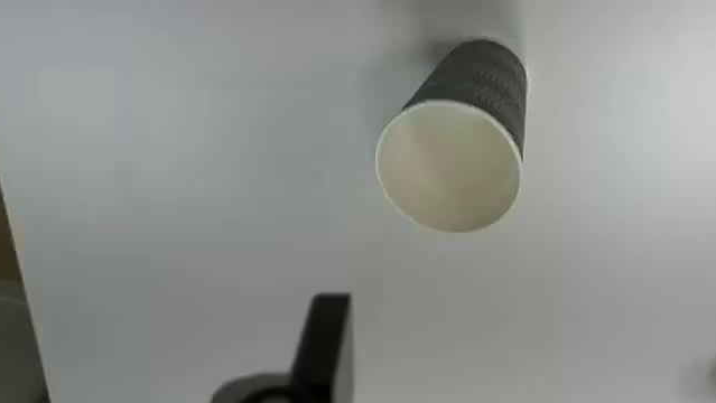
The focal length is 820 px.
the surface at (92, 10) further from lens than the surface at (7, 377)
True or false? False
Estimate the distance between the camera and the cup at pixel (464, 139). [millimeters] 555
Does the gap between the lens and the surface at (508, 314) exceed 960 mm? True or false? False
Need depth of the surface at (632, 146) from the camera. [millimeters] 575
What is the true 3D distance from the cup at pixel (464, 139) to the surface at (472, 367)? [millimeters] 266
